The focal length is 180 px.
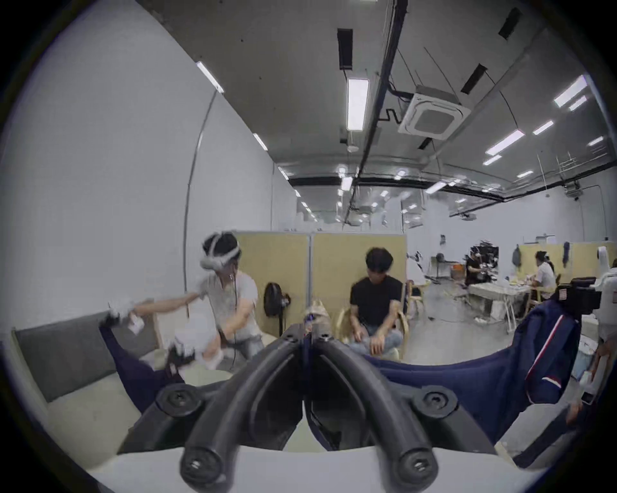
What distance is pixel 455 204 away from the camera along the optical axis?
6.26m

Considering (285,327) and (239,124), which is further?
(239,124)

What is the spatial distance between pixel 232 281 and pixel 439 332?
290.7 centimetres

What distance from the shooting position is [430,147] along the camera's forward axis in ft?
17.82

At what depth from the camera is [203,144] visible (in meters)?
1.51

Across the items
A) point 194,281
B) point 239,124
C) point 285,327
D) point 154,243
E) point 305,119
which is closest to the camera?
point 154,243

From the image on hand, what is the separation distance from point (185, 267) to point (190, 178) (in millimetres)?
836

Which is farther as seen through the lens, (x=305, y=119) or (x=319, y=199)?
(x=319, y=199)

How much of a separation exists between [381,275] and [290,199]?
448.9 cm

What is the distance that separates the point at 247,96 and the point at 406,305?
6.13m

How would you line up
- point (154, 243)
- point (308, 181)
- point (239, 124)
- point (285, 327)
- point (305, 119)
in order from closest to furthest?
1. point (154, 243)
2. point (285, 327)
3. point (239, 124)
4. point (305, 119)
5. point (308, 181)

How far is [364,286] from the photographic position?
58.27 inches

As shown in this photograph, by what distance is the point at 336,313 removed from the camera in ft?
5.93

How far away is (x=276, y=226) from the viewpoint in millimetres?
4026

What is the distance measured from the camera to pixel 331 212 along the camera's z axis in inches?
280.08

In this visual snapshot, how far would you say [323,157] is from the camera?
677.9cm

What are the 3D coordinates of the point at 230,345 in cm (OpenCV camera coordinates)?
(-58.6, 73.5, 116.1)

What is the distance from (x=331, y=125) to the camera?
507.0 centimetres

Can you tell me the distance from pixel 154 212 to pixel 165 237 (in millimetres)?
224

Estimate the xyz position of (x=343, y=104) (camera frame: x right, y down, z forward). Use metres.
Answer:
(0.963, -3.972, 4.009)

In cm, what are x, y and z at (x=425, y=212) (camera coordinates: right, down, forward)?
(487.1, -142.9, 650.2)

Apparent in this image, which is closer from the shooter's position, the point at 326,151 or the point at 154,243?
the point at 154,243

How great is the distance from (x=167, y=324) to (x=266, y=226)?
2564 millimetres
